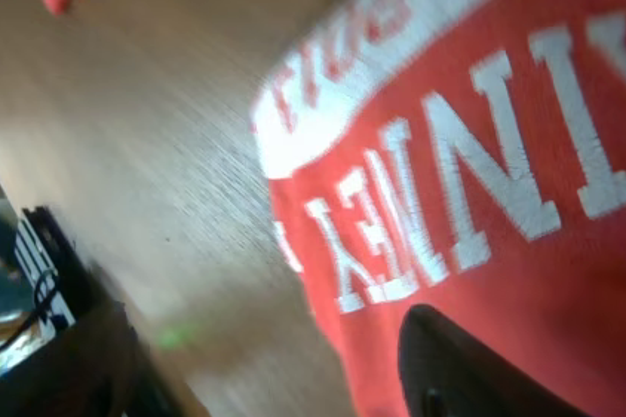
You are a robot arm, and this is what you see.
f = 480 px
> The T-shirt at (497, 119) is to the right of the end effector, true?
Yes.
> how much further does the gripper need to advance to be level with the T-shirt at (497, 119)
Give it in inches.
2.3
> My hand camera: how far up or down to the T-shirt at (497, 119) from my aim? Give it in inches. Positive means down.
-0.8
